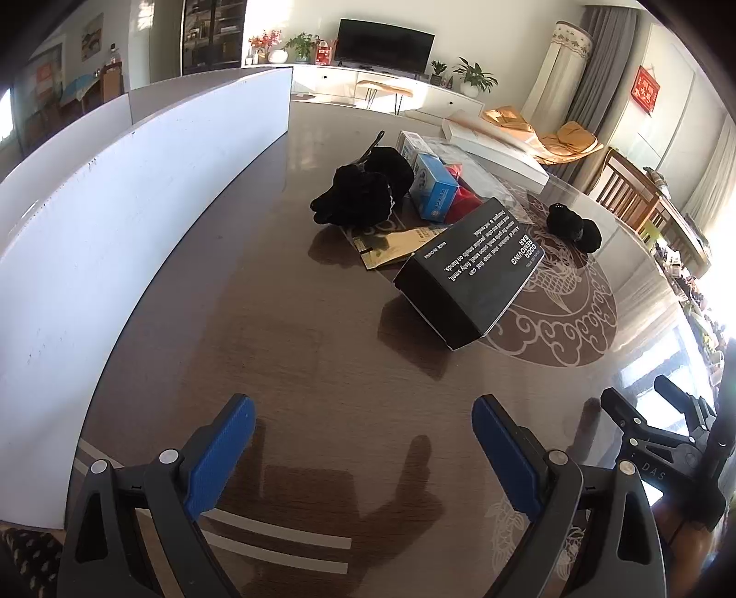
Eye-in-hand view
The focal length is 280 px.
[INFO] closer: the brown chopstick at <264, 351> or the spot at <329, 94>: no brown chopstick in this image
[INFO] glossy round brown table position in the image: <285, 331>
[INFO] farthest of the light-blue carton at <432, 191> and the spot at <316, 555>: light-blue carton at <432, 191>
